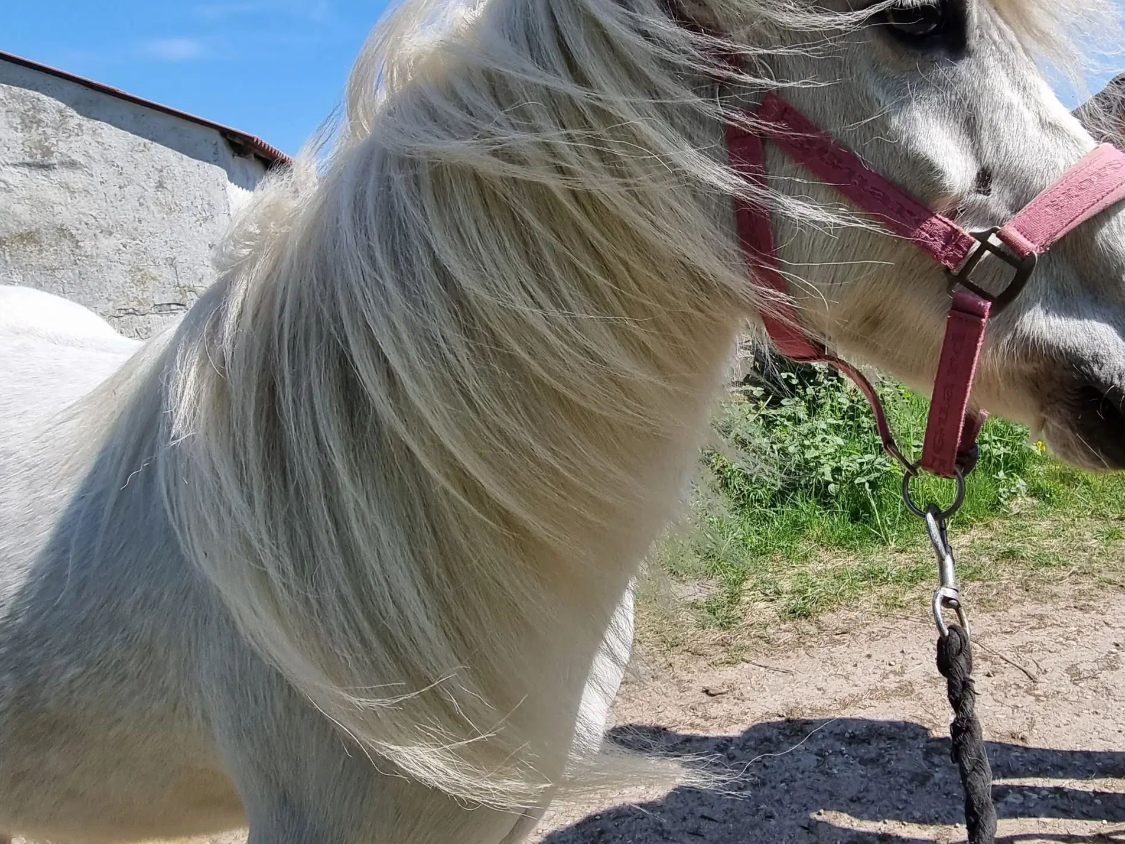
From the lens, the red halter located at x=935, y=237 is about 76.5 centimetres away.
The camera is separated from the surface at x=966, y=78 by 78.3 centimetres.
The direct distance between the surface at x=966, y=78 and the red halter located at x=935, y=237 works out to 13.1 centimetres.
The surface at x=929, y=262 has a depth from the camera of 77.7 centimetres.
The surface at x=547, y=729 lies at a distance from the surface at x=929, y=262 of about 50.8 centimetres.
